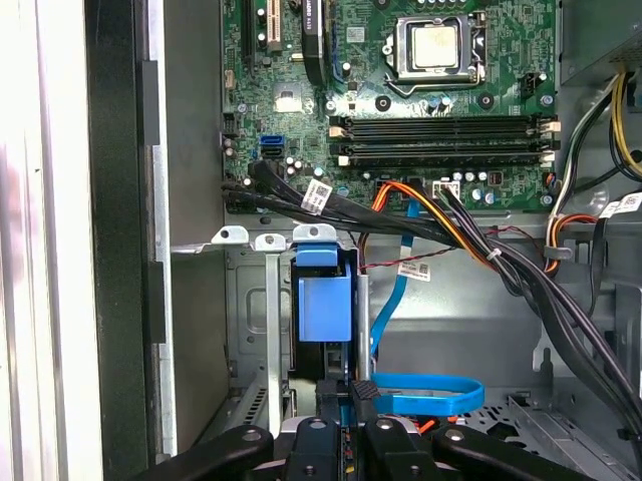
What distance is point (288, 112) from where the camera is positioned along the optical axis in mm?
299

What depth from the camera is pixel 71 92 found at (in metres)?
0.329

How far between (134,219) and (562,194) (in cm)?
27.8

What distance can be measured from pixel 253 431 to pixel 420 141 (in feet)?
0.788

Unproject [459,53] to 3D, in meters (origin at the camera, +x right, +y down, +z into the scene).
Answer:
(0.102, -0.140, 0.286)

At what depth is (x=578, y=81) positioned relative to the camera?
289 mm

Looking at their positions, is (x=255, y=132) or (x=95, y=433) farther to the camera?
(x=95, y=433)

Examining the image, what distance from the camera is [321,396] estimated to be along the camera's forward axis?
0.156 meters

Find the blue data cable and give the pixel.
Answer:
(431, 406)

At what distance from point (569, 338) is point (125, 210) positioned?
211mm

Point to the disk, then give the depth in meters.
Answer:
(325, 307), 0.162 meters

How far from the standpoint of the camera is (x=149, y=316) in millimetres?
152

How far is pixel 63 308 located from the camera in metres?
0.336

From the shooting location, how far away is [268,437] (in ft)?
0.347

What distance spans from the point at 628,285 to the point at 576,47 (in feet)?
0.569

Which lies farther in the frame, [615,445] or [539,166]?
[539,166]

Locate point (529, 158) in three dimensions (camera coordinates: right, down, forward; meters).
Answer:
(0.147, -0.062, 0.277)

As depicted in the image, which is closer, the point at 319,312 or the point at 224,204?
the point at 319,312

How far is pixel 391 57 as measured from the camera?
292 millimetres
